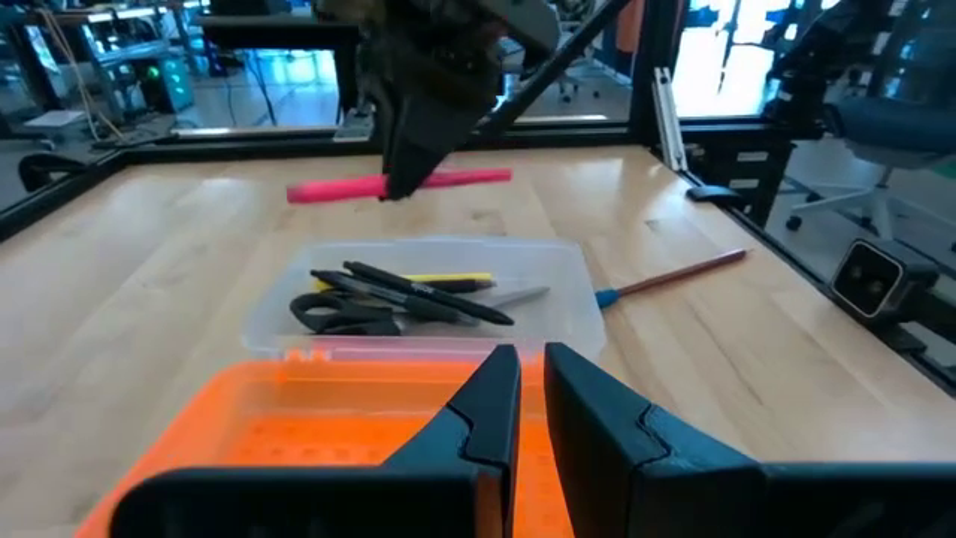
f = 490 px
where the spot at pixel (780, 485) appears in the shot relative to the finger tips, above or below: Below
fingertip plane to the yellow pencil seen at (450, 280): 10.4 inches
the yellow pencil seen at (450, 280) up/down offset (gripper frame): Down 3.2 inches
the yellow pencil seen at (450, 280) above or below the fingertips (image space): Above
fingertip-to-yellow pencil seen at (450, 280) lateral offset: Left 1.4 inches
